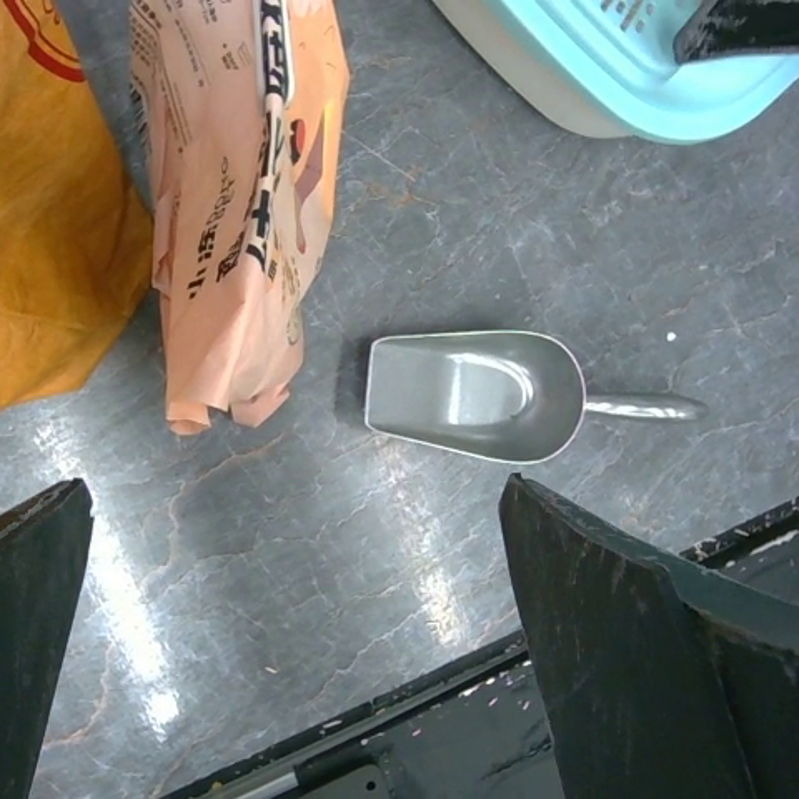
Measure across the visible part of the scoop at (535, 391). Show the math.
Real size ≈ 8.0 cm
Edge pixels: (535, 333), (535, 461)
Size in the image = 461 − 333 = 128 px
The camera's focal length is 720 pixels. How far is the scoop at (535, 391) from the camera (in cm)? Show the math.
Distance from the camera = focal length × real size ÷ size in the image = 720 × 8.0 ÷ 128 = 45.0 cm
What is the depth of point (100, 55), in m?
0.410
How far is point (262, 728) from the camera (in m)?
0.453
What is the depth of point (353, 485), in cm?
45.8
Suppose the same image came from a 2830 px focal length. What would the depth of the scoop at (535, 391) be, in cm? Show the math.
Distance from the camera = focal length × real size ÷ size in the image = 2830 × 8.0 ÷ 128 = 176.9 cm
